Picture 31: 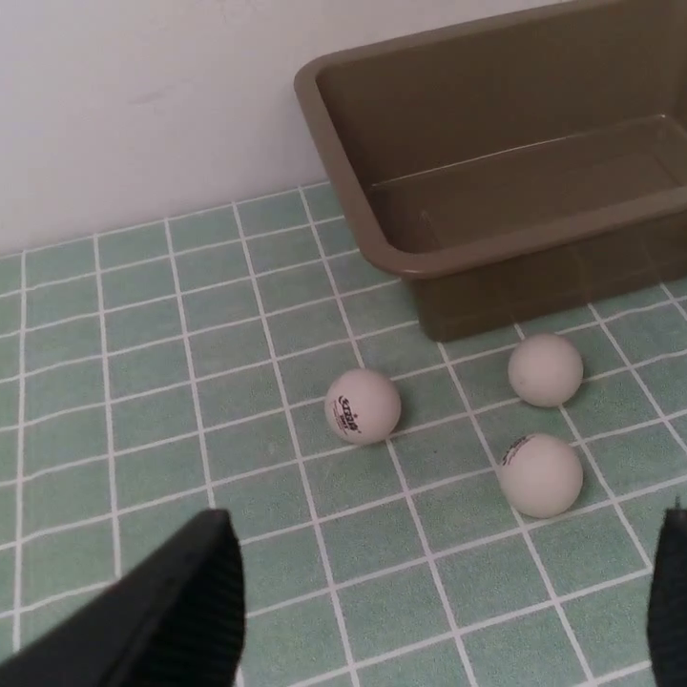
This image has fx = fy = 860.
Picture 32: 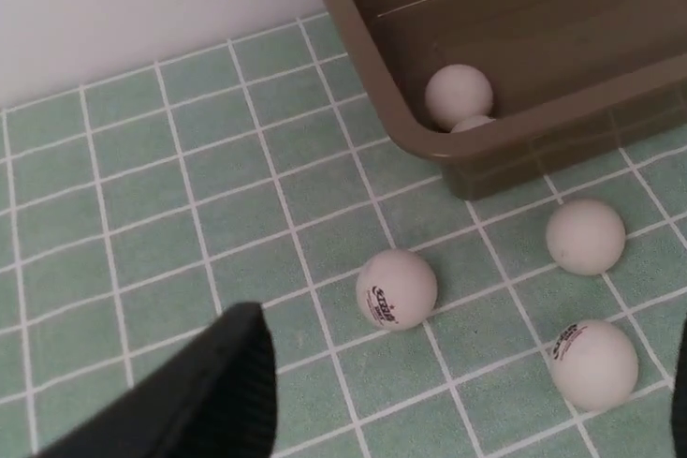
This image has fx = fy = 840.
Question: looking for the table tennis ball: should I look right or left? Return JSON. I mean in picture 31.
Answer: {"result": "right"}

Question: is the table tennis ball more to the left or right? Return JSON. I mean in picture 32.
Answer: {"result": "right"}

